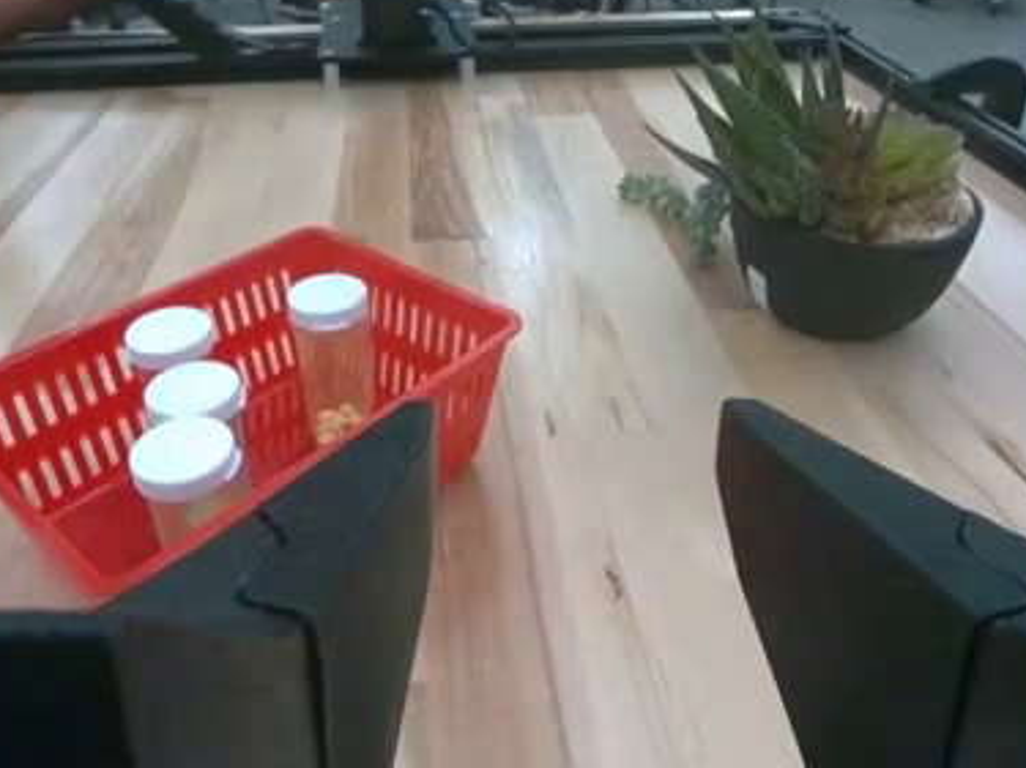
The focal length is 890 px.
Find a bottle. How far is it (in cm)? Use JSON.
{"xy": [324, 299], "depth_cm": 29.3}
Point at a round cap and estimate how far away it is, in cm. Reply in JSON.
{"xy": [184, 457], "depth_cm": 22.4}
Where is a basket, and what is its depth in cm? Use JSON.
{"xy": [39, 416], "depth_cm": 27.3}
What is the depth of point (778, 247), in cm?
36.5
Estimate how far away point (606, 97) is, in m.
0.666
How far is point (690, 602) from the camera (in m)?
0.256
